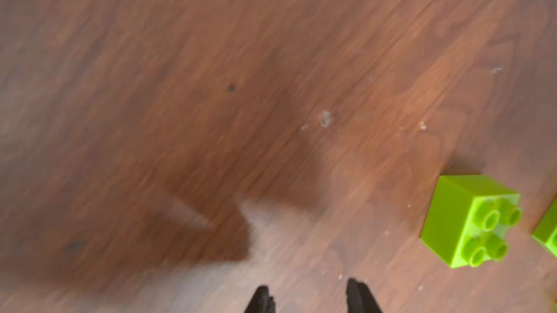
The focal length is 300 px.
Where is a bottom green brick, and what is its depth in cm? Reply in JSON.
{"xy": [475, 210], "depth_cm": 12.5}
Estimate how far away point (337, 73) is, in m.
0.10
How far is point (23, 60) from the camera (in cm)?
6.6
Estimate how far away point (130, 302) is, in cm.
9.2
